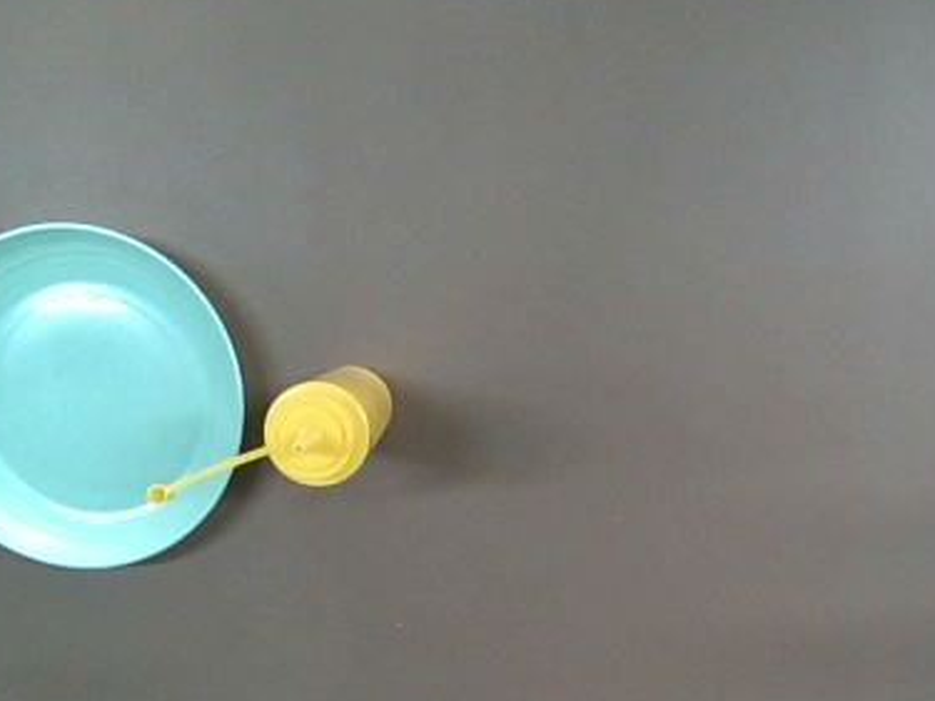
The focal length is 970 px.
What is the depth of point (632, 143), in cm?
54.2
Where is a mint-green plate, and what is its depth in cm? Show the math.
Pixel: (73, 377)
Opposite edges: (74, 225), (74, 565)
Size in the image = 565 - 225 = 340 px
True size ≈ 19.7 cm
Distance = focal length · true size / size in the image = 970 · 19.7 / 340 = 56.2 cm
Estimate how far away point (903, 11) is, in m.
0.53
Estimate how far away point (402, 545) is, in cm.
58.9
